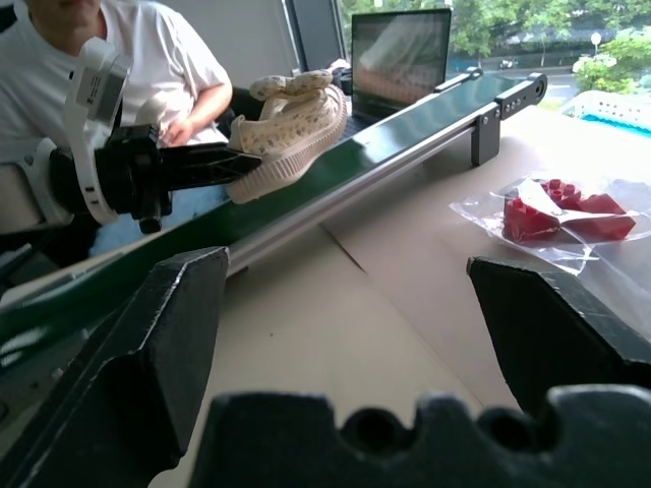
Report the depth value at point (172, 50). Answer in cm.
90.4 centimetres.
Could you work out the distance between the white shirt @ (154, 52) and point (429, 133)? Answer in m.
0.788 metres.
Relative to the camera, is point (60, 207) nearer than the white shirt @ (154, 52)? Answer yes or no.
Yes.
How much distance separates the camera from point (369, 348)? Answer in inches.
12.1 inches.
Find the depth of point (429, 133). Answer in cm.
35.5 centimetres.
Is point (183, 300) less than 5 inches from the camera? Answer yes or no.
Yes.
